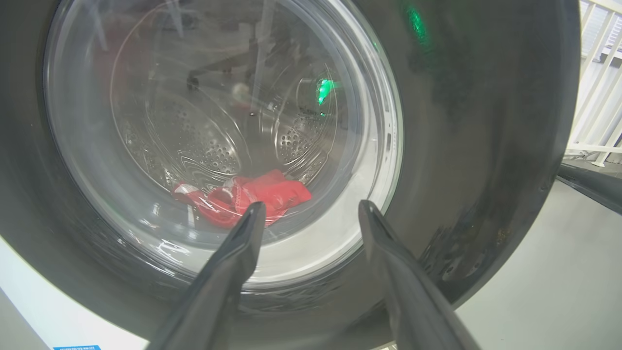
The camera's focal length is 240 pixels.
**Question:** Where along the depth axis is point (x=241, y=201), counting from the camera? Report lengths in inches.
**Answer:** 14.4

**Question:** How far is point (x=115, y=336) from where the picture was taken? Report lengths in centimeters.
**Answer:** 35.7

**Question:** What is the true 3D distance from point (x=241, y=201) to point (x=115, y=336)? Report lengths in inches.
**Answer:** 11.6

